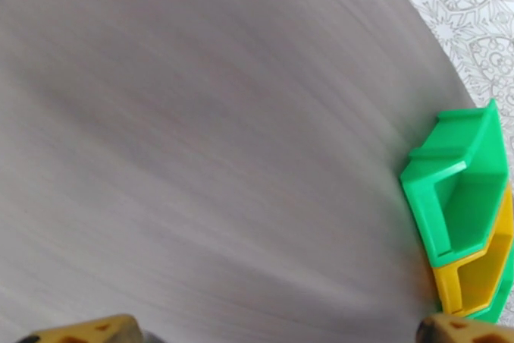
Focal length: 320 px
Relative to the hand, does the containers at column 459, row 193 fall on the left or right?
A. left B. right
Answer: B
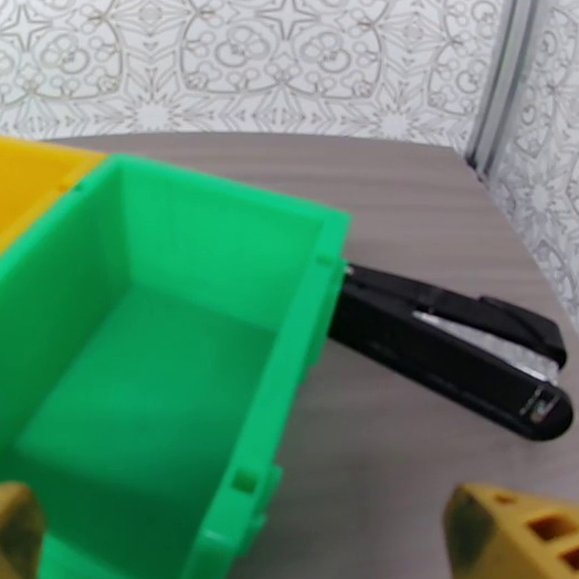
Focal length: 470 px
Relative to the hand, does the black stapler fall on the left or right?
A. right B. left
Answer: A
